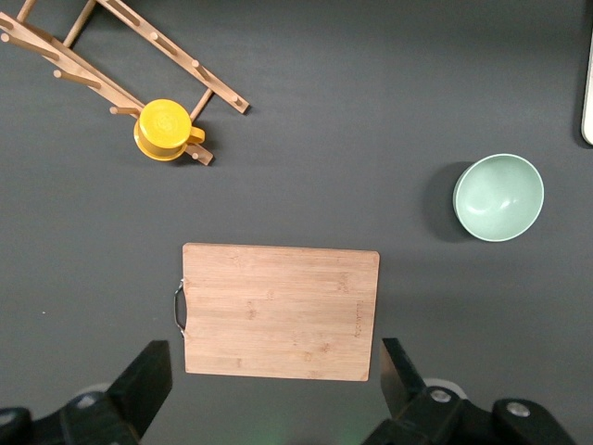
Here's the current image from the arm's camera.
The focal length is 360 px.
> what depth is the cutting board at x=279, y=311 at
Roughly 622 millimeters
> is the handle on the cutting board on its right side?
No, the handle is on the left side of the board.
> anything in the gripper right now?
no, nothing
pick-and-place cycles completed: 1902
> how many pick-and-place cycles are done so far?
1902 cycles
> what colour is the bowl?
The bowl is a pale mint green.
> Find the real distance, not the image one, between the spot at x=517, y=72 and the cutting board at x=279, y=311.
Roughly 544 millimeters
